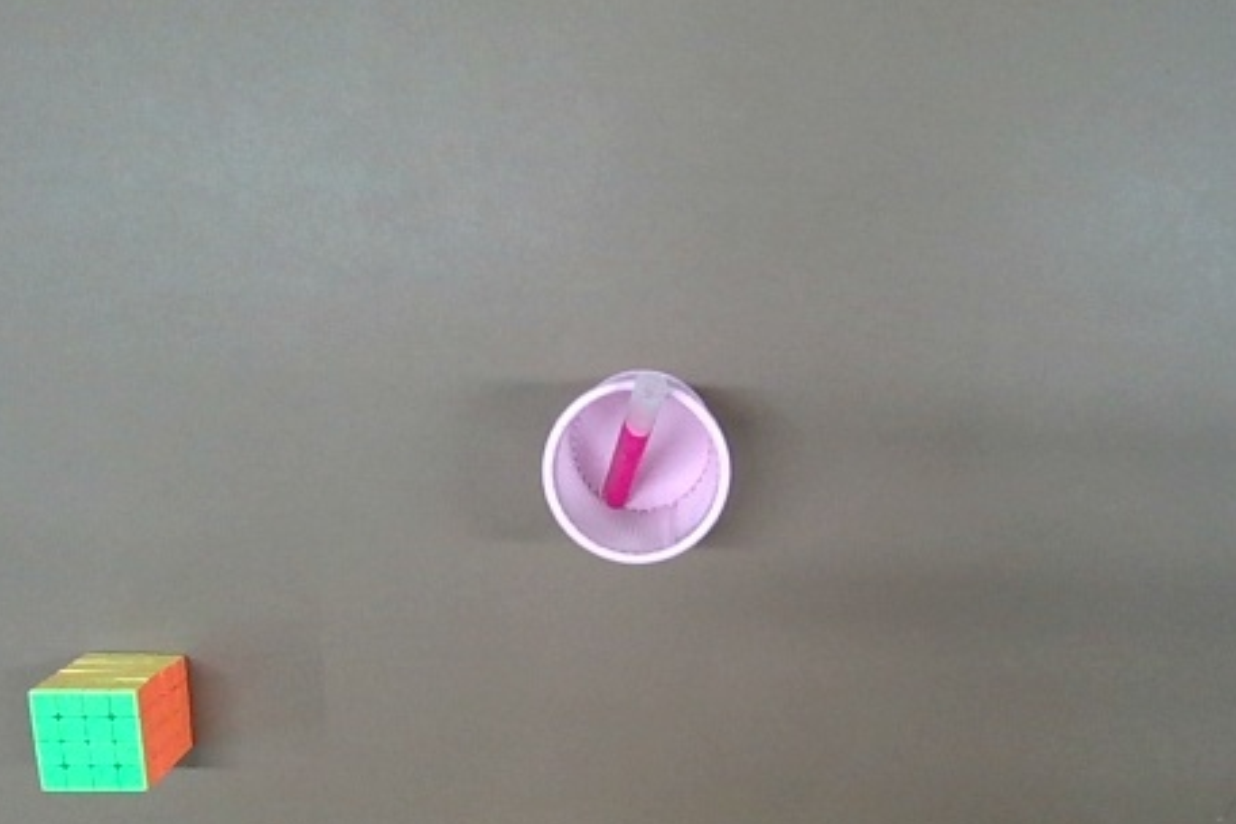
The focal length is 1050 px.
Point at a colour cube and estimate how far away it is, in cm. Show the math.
Location: (112, 722)
Edge pixels: (111, 654), (111, 790)
Span in pixels = 790 - 654 = 136 px
Real span: about 7.8 cm
Distance = focal length * real span / span in pixels = 1050 * 7.8 / 136 = 60.2 cm
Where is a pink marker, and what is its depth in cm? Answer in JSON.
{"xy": [649, 386], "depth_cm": 48.9}
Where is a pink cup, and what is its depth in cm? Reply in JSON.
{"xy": [678, 494], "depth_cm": 59.8}
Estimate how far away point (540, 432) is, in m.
0.601
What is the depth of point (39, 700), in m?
0.571
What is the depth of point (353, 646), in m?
0.626
